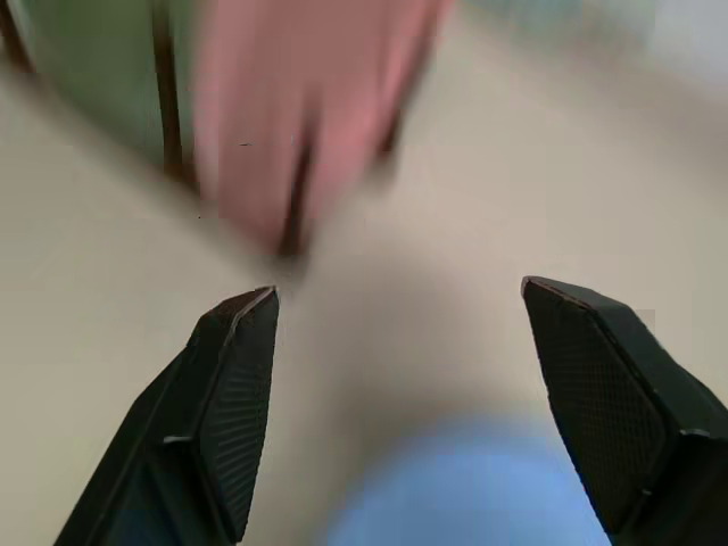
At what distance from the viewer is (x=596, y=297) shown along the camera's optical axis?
81 millimetres

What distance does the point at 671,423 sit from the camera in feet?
0.19

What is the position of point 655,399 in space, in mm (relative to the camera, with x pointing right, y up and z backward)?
(41, -17, -61)

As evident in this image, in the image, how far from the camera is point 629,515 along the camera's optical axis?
0.07 m

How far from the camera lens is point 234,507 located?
0.226 feet

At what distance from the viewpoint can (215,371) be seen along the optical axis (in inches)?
2.61

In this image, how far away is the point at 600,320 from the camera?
2.87 inches

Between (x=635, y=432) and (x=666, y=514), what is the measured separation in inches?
0.44

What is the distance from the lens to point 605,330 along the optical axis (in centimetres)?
7.1

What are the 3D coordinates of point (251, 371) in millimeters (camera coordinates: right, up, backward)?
(-19, -18, -80)

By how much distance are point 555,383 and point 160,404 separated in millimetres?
71

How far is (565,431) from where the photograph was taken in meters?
0.08

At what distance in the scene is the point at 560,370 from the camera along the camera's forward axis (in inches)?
3.35

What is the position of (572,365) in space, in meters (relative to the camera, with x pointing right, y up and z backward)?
(0.038, -0.017, -0.080)

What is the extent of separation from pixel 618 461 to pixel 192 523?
6.3 cm

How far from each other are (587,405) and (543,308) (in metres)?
0.02
